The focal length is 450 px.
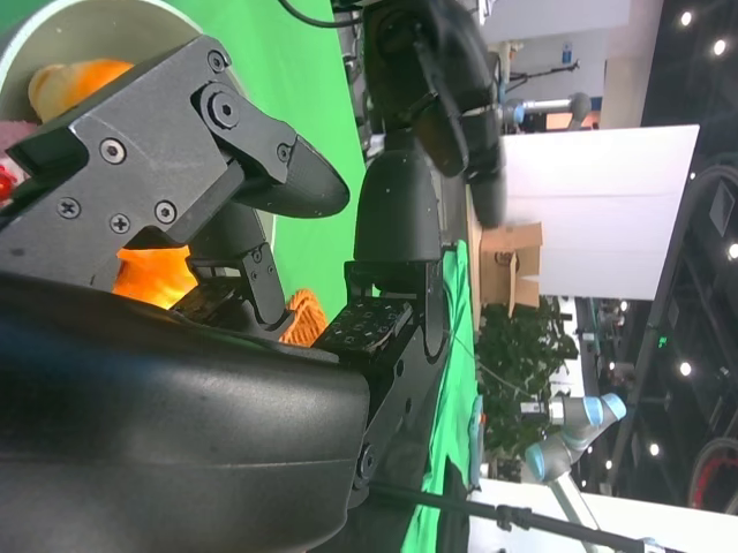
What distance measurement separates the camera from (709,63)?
4.276 metres

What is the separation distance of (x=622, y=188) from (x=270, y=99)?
89.72 inches

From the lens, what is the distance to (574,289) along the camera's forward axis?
108.32 inches

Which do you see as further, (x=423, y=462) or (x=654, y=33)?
(x=654, y=33)

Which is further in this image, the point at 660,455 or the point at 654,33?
the point at 660,455

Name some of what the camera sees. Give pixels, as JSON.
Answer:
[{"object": "bowl", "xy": [104, 17]}]

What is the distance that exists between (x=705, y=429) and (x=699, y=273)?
5.519ft

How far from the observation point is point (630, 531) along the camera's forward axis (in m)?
1.714

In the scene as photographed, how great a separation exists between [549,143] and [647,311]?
433.1cm

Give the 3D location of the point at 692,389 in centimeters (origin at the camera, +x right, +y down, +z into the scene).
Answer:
(354.9, 129.1, 495.7)

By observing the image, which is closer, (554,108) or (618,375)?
(554,108)

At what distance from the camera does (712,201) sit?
14.429 feet

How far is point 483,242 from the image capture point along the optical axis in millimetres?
2460

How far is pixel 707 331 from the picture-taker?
459.4cm

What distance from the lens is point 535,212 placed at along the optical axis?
2488 millimetres

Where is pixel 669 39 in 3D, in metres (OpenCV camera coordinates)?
(2.811, -2.256, 4.236)

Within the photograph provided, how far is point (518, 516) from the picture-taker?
0.791 meters

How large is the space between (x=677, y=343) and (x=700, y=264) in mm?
1127
